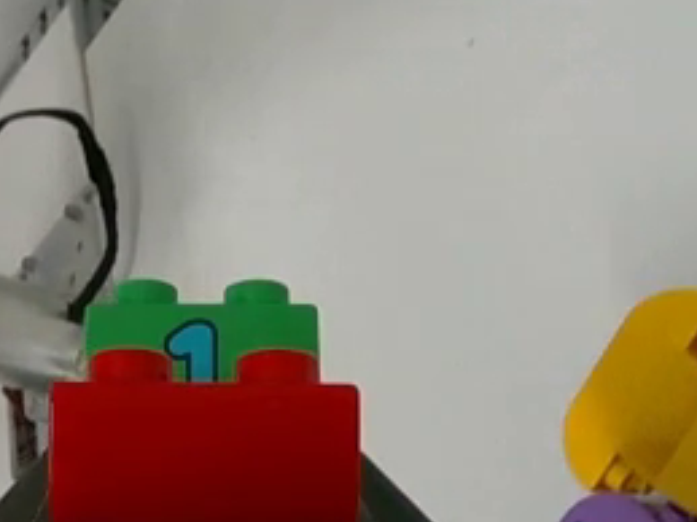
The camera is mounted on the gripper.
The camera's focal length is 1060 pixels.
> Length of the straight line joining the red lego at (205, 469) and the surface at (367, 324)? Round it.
About 36 cm
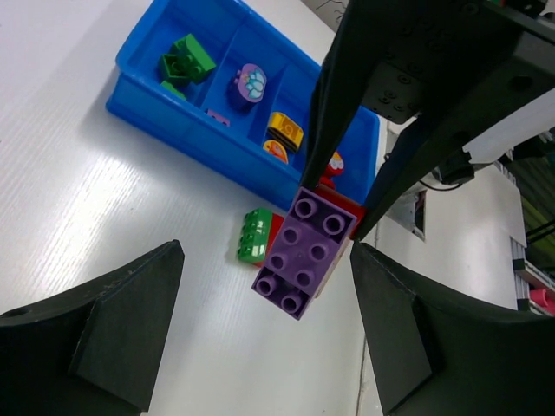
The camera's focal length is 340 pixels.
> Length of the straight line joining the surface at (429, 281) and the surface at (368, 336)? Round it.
About 4 cm
